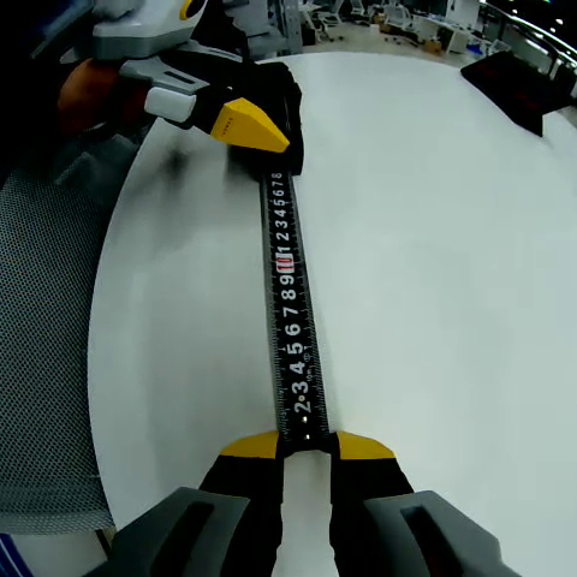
What would you say the width of the tape measure is? Round it. Reply in plain English.
Answer: Best guess: 2 centimetres.
